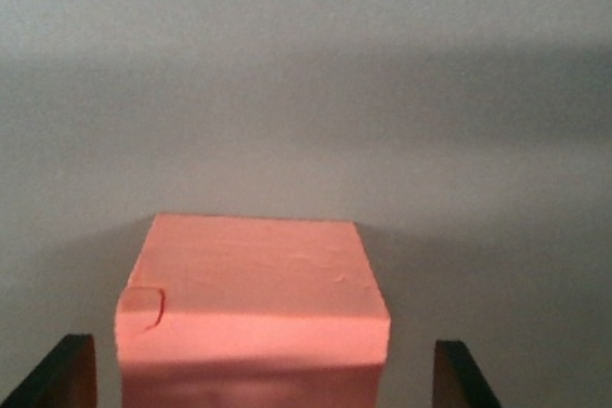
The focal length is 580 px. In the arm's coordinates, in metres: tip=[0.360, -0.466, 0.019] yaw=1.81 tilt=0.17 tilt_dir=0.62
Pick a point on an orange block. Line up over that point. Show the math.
Orange block: at (253, 346)
Where the gripper would land: (265, 369)
Offset right in the image ≈ -0.002 m
Offset up in the image ≈ 0.027 m
Image right, in the arm's axes = (cos(yaw), sin(yaw)) = (cos(1.81), sin(1.81)) = (-0.237, 0.972)
Image up, in the arm's axes = (-sin(yaw), cos(yaw)) = (-0.972, -0.237)
Move = offset right × image right + offset up × image up = -0.002 × (-0.237, 0.972) + 0.027 × (-0.972, -0.237) = (-0.026, -0.008) m
Goal = tip + move = (0.360, -0.466) + (-0.026, -0.008) = (0.334, -0.474) m
Distance to move = √((-0.026)² + (-0.008)²) = 0.027 m
Lined up to begin with (within 0.02 m)? 0.027 ≥ 0.02, so no
